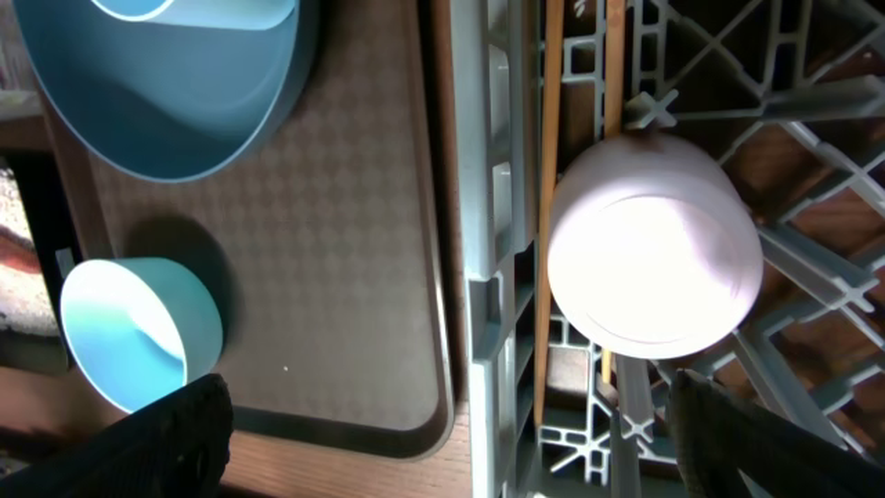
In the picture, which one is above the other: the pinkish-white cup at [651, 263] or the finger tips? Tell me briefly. In the picture, the pinkish-white cup at [651, 263] is above the finger tips.
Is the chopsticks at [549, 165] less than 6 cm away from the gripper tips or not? No
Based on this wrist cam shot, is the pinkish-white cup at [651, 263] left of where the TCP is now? No
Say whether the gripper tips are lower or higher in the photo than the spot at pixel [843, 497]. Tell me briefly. In the photo, the gripper tips appear higher than the spot at pixel [843, 497].
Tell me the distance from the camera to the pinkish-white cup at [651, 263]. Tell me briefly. About 12.3 cm from the camera.
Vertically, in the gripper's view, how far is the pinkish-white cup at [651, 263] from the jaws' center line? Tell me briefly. Should be 1.6 cm up.
